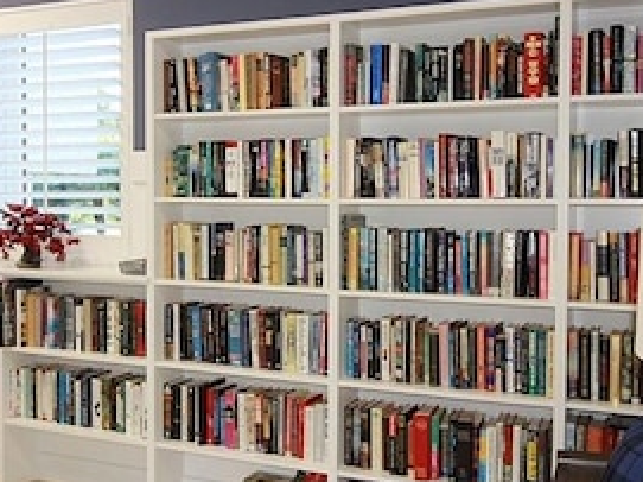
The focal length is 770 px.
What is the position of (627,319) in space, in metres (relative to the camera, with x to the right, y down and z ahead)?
(1.09, 0.28, 2.61)

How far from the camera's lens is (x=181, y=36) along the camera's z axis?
3307mm

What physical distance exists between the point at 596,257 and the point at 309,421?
126 cm

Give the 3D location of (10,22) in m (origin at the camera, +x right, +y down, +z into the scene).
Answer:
(-1.44, -1.02, 4.04)

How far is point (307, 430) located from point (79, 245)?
5.02ft

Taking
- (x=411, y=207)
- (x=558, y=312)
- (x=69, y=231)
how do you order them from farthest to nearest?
(x=69, y=231) > (x=411, y=207) > (x=558, y=312)

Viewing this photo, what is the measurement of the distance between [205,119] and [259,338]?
0.94 m

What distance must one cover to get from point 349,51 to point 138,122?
116 centimetres

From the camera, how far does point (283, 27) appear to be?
304cm

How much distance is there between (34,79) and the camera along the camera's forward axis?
13.1 ft

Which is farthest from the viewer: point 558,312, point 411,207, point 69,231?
point 69,231

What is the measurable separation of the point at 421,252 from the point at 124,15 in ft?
6.03

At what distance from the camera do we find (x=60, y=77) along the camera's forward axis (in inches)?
153

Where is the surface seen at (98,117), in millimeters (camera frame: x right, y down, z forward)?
(-987, -550, 3778)

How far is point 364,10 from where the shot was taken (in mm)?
3081

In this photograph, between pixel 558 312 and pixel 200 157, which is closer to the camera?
pixel 558 312

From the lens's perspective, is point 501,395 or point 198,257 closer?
point 501,395

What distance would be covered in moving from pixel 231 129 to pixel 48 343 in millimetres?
1260

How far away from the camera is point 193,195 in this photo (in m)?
3.28

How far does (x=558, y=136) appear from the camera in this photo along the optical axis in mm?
2522

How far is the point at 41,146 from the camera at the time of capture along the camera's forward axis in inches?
155

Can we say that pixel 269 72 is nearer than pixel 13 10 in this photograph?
Yes

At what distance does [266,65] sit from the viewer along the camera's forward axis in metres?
3.09
